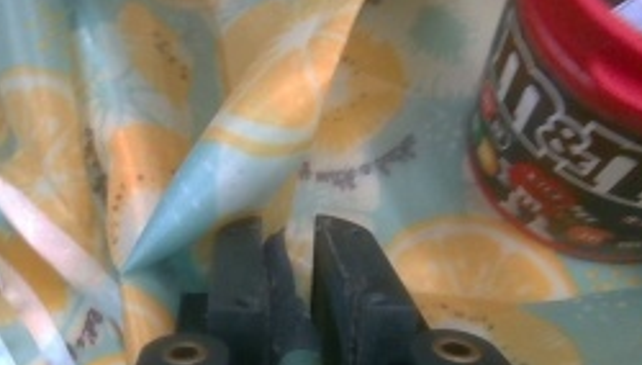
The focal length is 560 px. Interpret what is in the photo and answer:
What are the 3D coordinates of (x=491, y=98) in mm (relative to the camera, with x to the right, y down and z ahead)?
(37, -18, 133)

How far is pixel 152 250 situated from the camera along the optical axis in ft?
0.299

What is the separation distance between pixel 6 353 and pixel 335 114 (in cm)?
11.5

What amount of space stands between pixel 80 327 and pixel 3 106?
63 millimetres

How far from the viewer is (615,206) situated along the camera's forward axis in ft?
0.400

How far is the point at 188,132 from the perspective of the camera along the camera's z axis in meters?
0.149

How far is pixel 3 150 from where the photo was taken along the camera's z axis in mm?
135

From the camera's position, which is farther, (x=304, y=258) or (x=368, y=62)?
(x=368, y=62)

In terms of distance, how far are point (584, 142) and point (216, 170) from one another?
0.068m

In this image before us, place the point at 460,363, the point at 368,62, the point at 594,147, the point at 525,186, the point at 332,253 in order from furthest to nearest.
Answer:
the point at 368,62, the point at 525,186, the point at 594,147, the point at 332,253, the point at 460,363

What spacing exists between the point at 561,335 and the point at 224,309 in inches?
3.82

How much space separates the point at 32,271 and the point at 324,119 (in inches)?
3.66

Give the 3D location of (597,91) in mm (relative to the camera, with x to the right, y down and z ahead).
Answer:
(44, -15, 99)

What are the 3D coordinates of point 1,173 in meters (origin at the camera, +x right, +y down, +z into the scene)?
(-0.080, -0.003, 0.131)

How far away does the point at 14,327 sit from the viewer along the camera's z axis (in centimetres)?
14.3

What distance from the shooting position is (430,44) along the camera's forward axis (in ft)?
0.565

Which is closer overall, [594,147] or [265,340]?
[265,340]

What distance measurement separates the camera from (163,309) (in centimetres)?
9.5

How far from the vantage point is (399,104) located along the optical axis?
6.57 inches

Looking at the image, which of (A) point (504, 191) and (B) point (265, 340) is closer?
(B) point (265, 340)

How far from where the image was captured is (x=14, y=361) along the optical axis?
0.463 ft

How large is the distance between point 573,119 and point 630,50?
1.9 centimetres

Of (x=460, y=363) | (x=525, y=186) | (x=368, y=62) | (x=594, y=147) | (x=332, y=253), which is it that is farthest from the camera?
(x=368, y=62)
